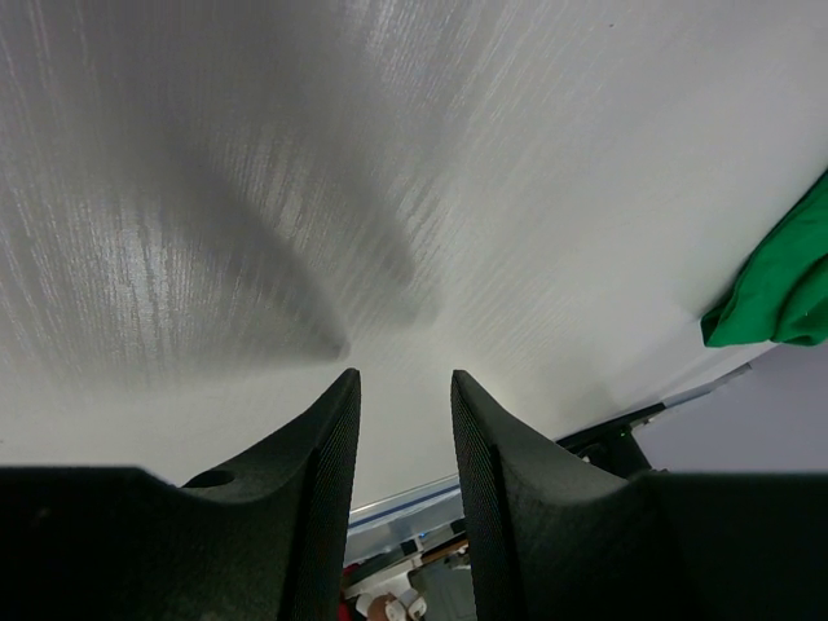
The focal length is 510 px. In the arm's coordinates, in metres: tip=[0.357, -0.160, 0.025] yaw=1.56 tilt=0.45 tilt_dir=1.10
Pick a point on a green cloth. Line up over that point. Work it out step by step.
Green cloth: pixel (778, 298)
Going straight down, the gripper lands at: (387, 339)
Gap right in the picture ≈ 0.194 m
Gap up in the picture ≈ -0.071 m (measured parallel to the ground, though from here the point appears above the landing spot)
Picture right, in the arm's axes = (cos(yaw), sin(yaw)) = (cos(1.56), sin(1.56)) = (0.011, 1.000)
Picture up, in the arm's axes = (-sin(yaw), cos(yaw)) = (-1.000, 0.011)
Move = gap right · picture right + gap up · picture up = 0.194 · (0.011, 1.000) + (-0.071) · (-1.000, 0.011) = (0.073, 0.193) m
New position = tip + move = (0.357, -0.160) + (0.073, 0.193) = (0.430, 0.033) m
Distance to move = √(0.073² + 0.193²) = 0.206 m
Already lined up (within 0.02 m)? 0.206 ≥ 0.02, so no
